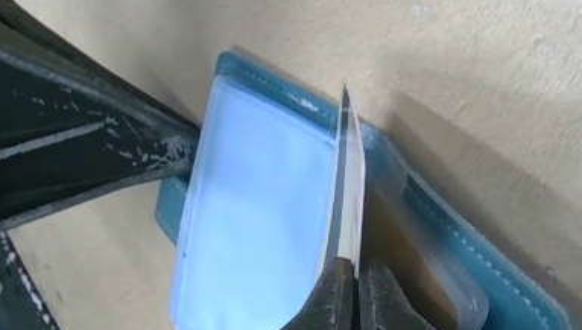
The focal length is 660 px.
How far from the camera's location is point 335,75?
0.624ft

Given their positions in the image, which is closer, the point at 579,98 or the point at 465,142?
the point at 579,98

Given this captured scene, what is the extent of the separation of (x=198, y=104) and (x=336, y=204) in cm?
8.5

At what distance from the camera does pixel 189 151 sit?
22.7 cm

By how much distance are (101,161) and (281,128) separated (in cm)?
6.5

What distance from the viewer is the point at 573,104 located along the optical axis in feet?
0.45

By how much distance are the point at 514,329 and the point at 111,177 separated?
0.461ft

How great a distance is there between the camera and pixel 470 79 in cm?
15.6

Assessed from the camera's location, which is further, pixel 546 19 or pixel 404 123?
pixel 404 123

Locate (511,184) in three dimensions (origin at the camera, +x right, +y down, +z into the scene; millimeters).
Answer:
(51, 5, 149)

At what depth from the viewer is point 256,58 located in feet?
0.71

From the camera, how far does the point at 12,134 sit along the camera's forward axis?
21.0cm

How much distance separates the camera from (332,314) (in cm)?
10.4

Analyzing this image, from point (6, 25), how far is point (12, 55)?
0.01 meters

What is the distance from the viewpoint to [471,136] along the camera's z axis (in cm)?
15.6

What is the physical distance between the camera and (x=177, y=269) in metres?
0.23

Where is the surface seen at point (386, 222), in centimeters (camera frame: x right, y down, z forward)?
(2.5, 1.5, 16.7)

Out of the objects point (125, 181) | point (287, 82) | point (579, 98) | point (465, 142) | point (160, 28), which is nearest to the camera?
point (579, 98)

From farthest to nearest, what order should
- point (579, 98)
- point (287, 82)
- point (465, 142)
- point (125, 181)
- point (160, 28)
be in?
1. point (160, 28)
2. point (125, 181)
3. point (287, 82)
4. point (465, 142)
5. point (579, 98)

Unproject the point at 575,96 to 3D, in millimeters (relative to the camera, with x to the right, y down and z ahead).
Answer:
(60, -15, 135)

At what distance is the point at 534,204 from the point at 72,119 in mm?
141

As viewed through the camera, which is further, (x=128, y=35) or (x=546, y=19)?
(x=128, y=35)
